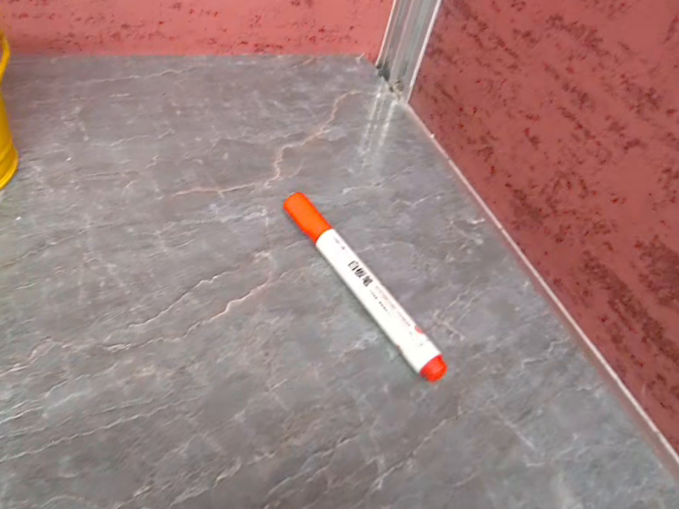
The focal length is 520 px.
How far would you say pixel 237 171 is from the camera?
383mm

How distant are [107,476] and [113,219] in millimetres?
157

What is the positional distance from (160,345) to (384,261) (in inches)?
6.10

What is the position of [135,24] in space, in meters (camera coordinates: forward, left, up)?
(0.469, 0.192, 0.200)

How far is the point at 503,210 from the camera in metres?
0.490

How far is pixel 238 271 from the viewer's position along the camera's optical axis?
1.048ft

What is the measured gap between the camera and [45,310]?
0.876 feet

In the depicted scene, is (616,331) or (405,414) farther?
(616,331)

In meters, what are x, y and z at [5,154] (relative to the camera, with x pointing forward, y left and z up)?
(0.310, 0.215, 0.060)

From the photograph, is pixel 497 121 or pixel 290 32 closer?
pixel 497 121

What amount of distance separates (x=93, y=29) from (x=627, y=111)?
43.5 cm

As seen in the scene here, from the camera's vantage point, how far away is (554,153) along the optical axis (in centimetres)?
43.3

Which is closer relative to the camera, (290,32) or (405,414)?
(405,414)

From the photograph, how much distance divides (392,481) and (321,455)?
3.5 centimetres

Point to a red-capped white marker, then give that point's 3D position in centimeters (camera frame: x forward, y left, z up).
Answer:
[366, 287], at (31.5, -1.3, -1.8)

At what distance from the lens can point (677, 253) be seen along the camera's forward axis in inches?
13.94

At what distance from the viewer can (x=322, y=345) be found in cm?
29.7

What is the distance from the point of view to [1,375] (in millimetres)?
238
